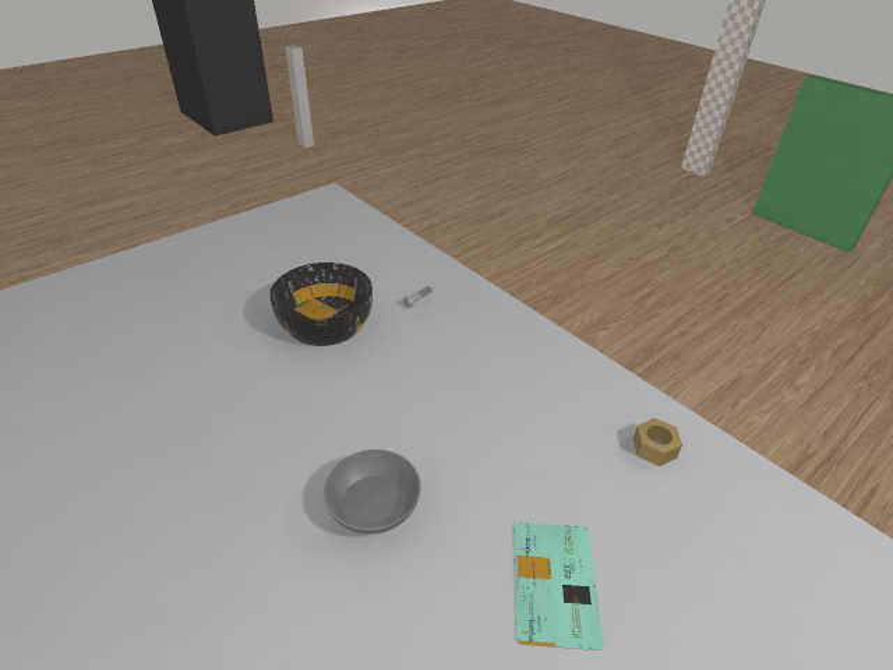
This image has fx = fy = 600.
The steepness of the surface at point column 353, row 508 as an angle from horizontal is 0 degrees.
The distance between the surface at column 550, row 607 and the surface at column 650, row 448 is 15.4 cm.
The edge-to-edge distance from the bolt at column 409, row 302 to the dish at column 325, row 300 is 3.7 cm.
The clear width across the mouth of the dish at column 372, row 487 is 6.7 cm.
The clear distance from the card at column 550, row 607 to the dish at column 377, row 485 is 7.2 cm.
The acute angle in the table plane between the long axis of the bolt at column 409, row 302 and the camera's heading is 41 degrees.
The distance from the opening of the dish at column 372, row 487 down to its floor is 1.8 cm.
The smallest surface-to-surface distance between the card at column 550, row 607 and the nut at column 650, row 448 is 8.6 cm.
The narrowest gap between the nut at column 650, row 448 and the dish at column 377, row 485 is 18.0 cm.
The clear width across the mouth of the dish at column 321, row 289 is 9.3 cm.
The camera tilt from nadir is 50 degrees.
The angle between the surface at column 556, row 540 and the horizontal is 0 degrees.
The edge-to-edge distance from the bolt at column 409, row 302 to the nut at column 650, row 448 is 25.8 cm.
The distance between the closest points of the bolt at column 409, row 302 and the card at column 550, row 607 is 26.8 cm.
